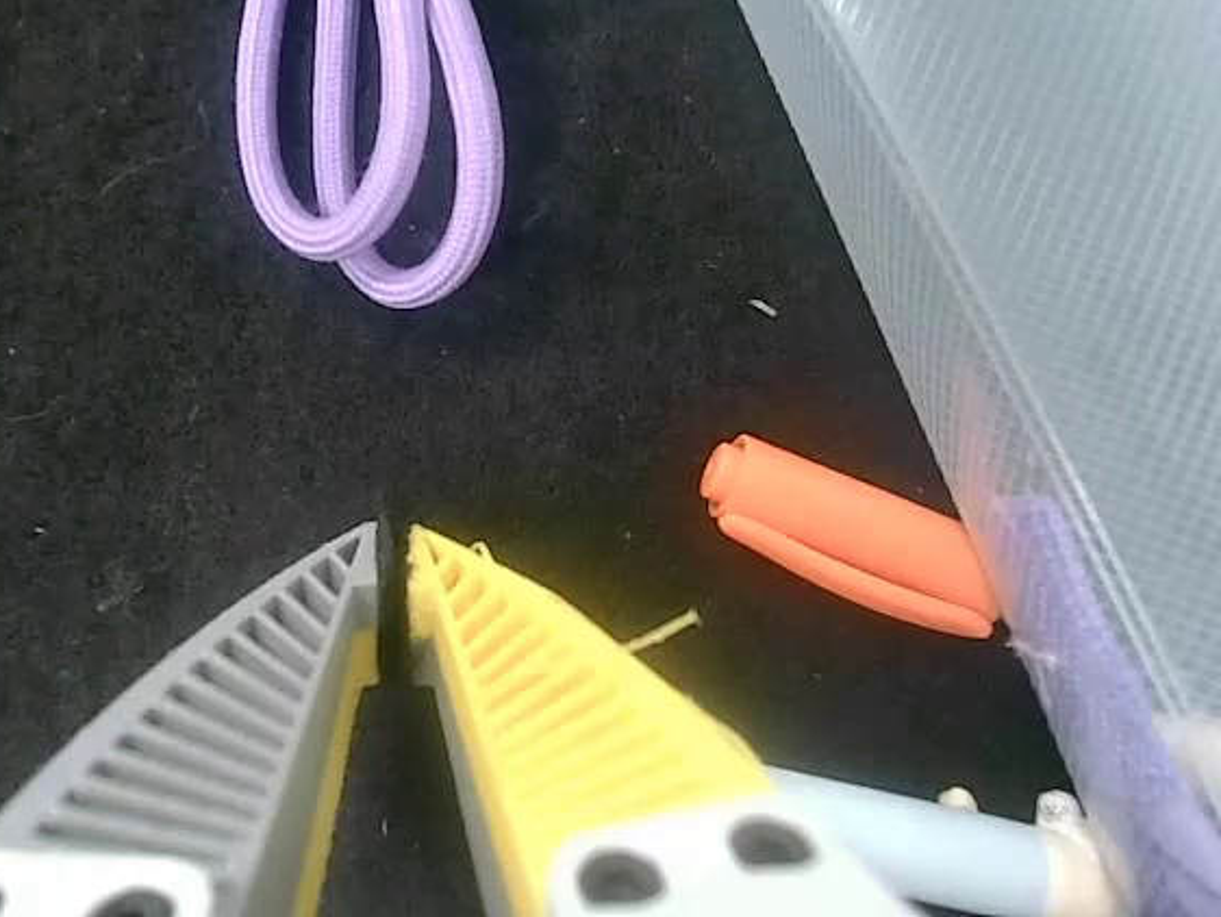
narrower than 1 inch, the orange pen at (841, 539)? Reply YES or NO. YES
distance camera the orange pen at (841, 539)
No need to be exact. 5 inches
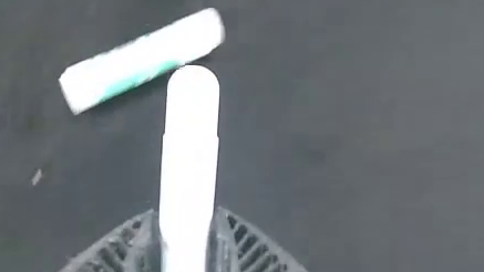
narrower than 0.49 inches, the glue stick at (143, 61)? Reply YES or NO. NO
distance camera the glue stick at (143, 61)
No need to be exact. 11 inches
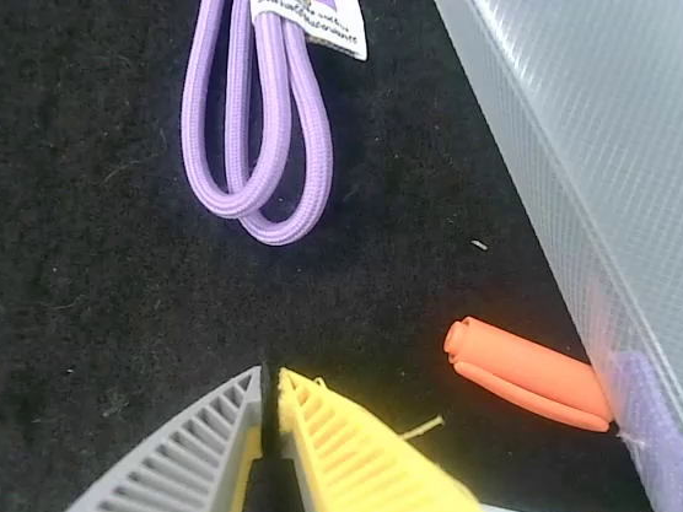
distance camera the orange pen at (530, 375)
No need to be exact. 5 inches
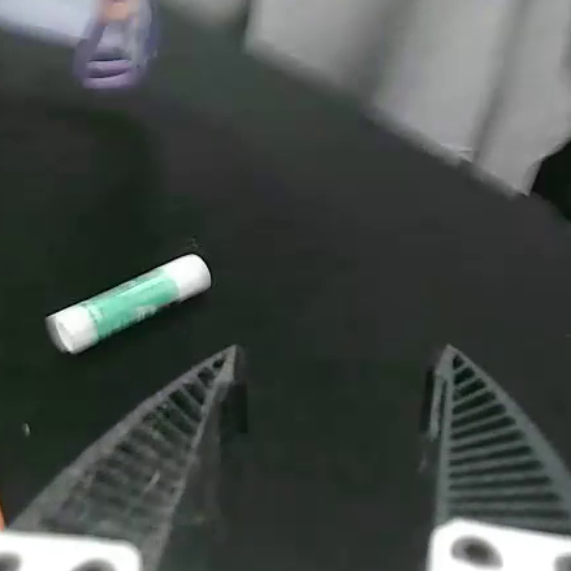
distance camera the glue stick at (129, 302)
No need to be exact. 12 inches
